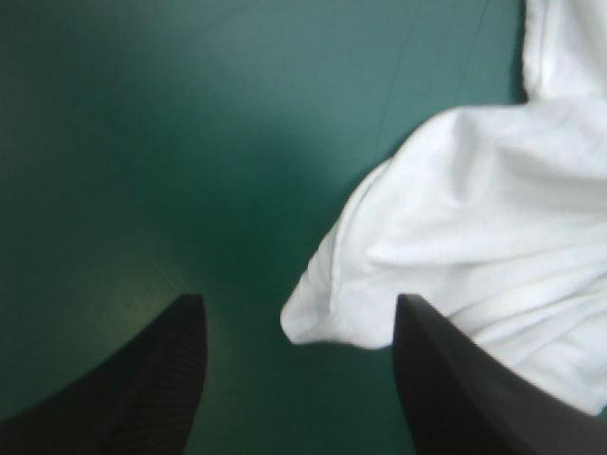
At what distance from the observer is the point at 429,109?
9.23 inches

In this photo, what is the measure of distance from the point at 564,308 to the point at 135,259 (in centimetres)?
22.4

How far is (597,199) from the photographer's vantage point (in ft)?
0.789

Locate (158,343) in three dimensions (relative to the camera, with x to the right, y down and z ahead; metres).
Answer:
(-0.027, 0.027, 0.090)

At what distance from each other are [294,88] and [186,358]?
16.1 cm

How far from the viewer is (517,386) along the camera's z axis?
0.077m

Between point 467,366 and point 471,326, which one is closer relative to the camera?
point 467,366

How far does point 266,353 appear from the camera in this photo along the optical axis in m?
0.250

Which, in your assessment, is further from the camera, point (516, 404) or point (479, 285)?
point (479, 285)

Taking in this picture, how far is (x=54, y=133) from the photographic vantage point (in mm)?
233

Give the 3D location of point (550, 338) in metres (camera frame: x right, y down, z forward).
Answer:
(0.131, 0.071, 0.248)

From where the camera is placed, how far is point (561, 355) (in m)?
0.249

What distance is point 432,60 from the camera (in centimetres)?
23.2

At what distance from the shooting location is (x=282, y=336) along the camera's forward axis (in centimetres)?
24.9

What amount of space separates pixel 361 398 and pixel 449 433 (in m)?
0.179

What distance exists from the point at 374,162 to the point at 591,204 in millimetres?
113

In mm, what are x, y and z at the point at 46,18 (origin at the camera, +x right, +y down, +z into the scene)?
(-121, -89, 227)

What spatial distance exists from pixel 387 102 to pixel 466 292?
10.6cm

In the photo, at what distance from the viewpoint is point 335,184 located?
23.8 cm

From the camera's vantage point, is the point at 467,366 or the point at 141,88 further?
the point at 141,88

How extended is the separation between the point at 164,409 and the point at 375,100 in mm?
183
